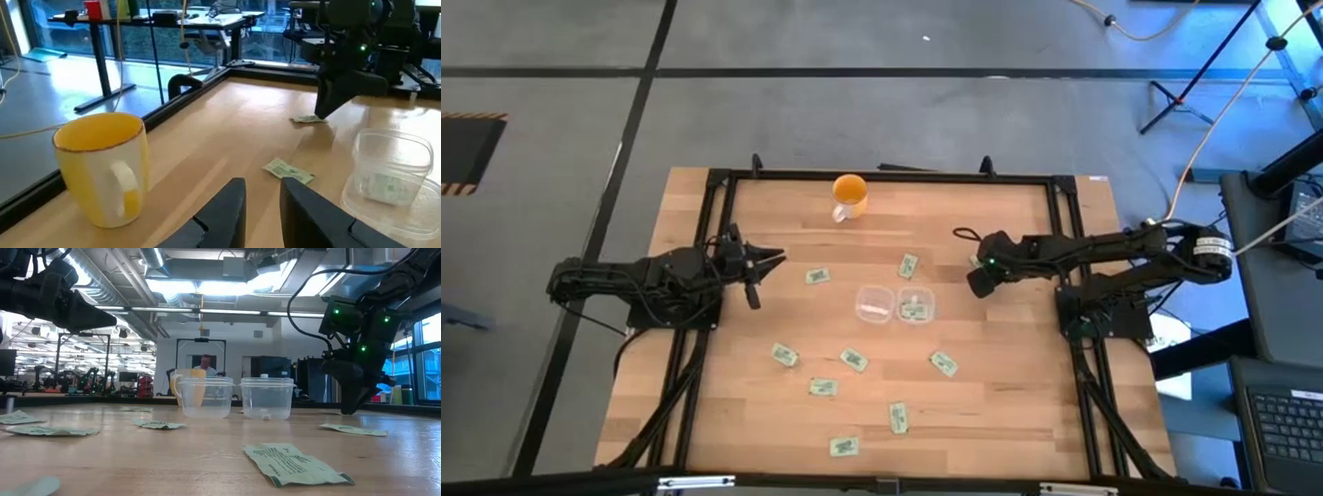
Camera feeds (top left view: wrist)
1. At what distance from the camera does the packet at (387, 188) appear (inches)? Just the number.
14.5
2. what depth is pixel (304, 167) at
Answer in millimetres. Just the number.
435
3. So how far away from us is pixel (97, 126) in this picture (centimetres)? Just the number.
33.6
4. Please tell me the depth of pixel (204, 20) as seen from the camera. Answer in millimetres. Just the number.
2214
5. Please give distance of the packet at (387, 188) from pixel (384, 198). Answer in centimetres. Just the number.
1.4
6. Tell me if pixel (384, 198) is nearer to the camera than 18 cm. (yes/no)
no
